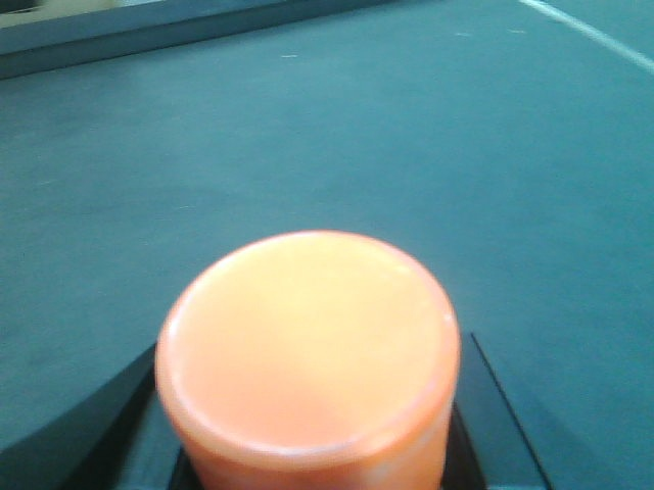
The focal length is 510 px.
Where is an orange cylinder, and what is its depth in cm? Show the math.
Location: (308, 352)
Edges: (156, 360), (458, 360)
Size in the image = 458 - 156 = 302 px
True size ≈ 4.7 cm
Distance = focal length × true size / size in the image = 510 × 4.7 / 302 = 7.9 cm
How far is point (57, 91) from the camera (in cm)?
76.3
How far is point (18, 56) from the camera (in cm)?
81.7
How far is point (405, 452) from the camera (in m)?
0.068
